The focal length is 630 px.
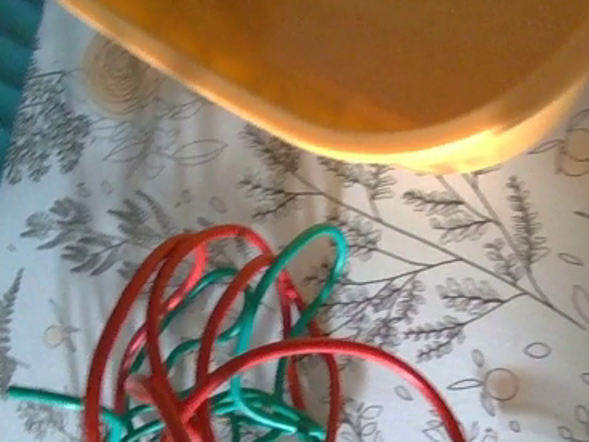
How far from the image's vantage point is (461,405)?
16.9cm

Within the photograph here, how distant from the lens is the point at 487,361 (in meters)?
0.168

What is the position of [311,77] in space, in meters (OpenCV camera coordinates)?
(0.006, -0.045, 0.202)

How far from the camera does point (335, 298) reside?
0.190 metres

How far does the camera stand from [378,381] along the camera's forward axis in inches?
7.08

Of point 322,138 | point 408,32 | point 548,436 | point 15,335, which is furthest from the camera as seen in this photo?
point 15,335

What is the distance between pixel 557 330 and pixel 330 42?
0.111m

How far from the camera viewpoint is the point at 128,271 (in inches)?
8.80

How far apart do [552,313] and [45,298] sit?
178 millimetres

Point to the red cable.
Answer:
(309, 357)

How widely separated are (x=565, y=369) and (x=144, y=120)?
0.163m

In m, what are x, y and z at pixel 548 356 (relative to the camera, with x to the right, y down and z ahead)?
(0.068, 0.036, 0.161)

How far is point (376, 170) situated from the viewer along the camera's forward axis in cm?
19.1

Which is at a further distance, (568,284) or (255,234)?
(255,234)

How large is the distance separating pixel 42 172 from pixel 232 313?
0.334 ft

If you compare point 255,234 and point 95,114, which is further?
point 95,114

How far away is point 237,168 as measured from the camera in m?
0.212

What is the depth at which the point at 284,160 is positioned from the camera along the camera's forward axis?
205mm
